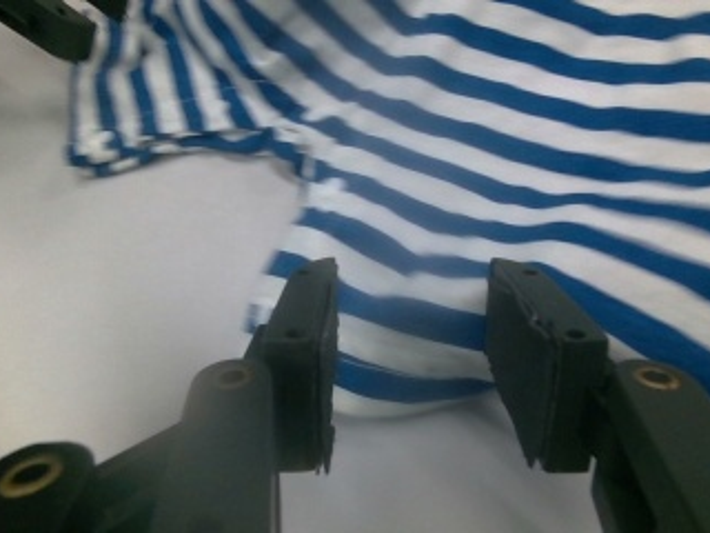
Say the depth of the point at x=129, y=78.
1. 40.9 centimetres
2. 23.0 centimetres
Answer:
2.
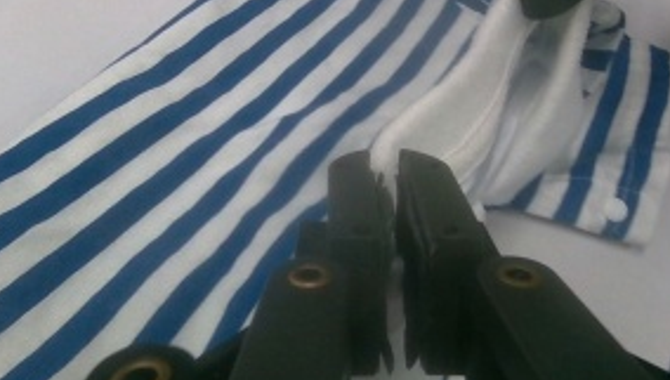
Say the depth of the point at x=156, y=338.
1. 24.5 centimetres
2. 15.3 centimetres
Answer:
2.
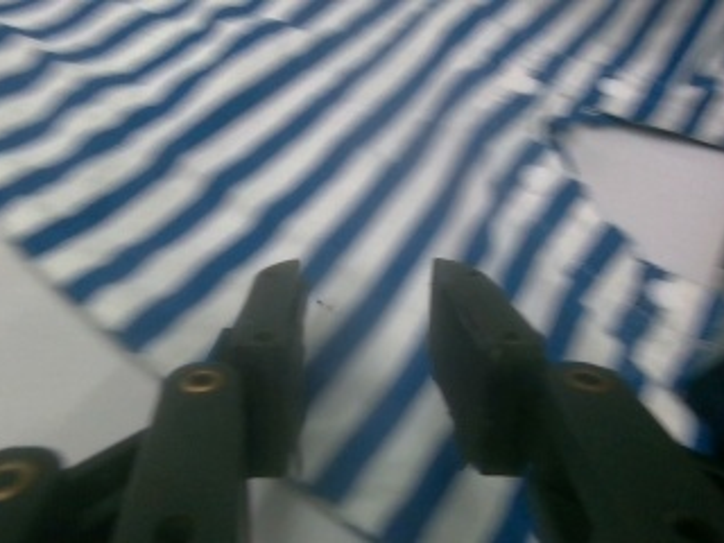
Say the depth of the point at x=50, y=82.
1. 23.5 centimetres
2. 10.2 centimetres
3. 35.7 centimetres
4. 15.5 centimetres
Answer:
4.
